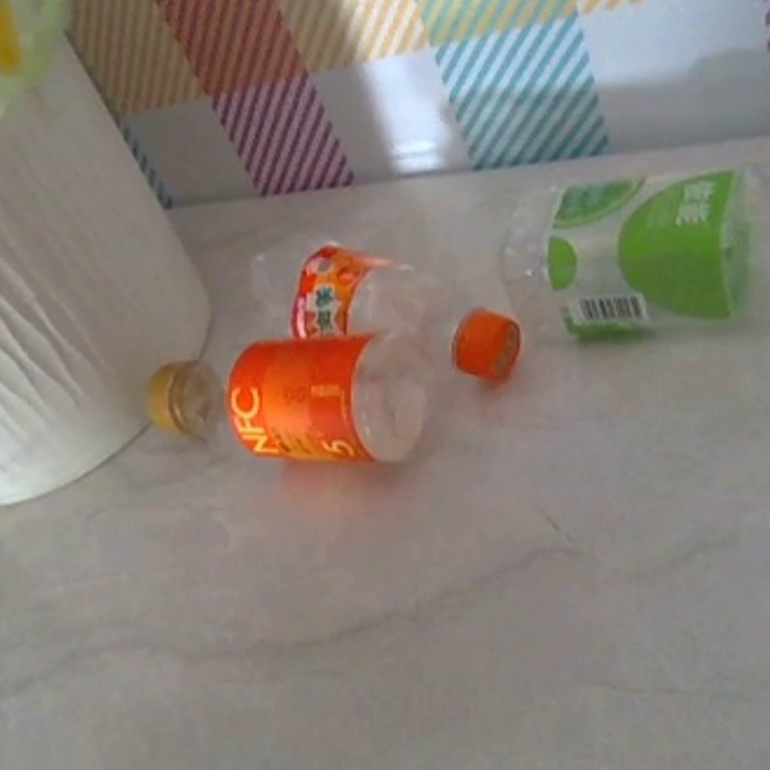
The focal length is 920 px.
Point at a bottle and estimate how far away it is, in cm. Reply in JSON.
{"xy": [679, 249], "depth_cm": 37.1}
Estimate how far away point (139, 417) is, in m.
0.537
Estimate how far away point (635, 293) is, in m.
0.392
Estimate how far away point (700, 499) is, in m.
0.353
